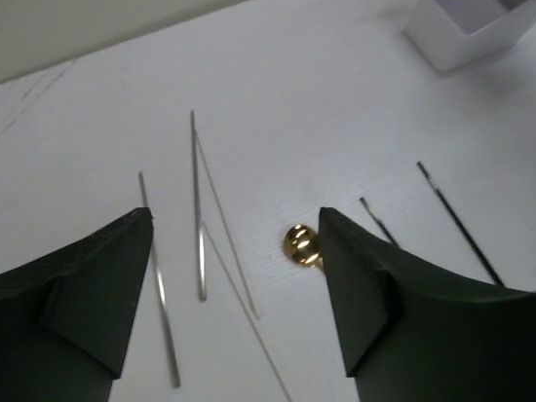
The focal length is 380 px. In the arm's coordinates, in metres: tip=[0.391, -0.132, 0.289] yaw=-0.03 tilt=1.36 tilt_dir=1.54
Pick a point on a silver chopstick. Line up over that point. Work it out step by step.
Silver chopstick: pixel (176, 382)
Where the gripper would land: (242, 308)
Offset right in the image ≈ -0.063 m
Offset up in the image ≈ -0.068 m
Image right, in the arm's axes = (cos(yaw), sin(yaw)) = (cos(-0.03), sin(-0.03)) = (1.000, -0.030)
Image up, in the arm's axes = (-sin(yaw), cos(yaw)) = (0.030, 1.000)
Move = offset right × image right + offset up × image up = -0.063 × (1.000, -0.030) + (-0.068) × (0.030, 1.000) = (-0.065, -0.066) m
New position = tip + move = (0.391, -0.132) + (-0.065, -0.066) = (0.326, -0.198) m
Distance to move = √((-0.065)² + (-0.066)²) = 0.093 m
Lined up before moving (within 0.02 m)? 0.093 ≥ 0.02, so no
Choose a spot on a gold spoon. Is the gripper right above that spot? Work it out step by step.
Gold spoon: pixel (301, 246)
Where the gripper would land: (242, 308)
Offset right in the image ≈ 0.065 m
Offset up in the image ≈ 0.063 m
Image right, in the arm's axes = (cos(yaw), sin(yaw)) = (cos(-0.03), sin(-0.03)) = (1.000, -0.030)
Image up, in the arm's axes = (-sin(yaw), cos(yaw)) = (0.030, 1.000)
Move = offset right × image right + offset up × image up = 0.065 × (1.000, -0.030) + 0.063 × (0.030, 1.000) = (0.067, 0.061) m
New position = tip + move = (0.391, -0.132) + (0.067, 0.061) = (0.458, -0.071) m
Distance to move = √(0.067² + 0.061²) = 0.091 m
Lined up (within 0.02 m)? 0.091 ≥ 0.02, so no
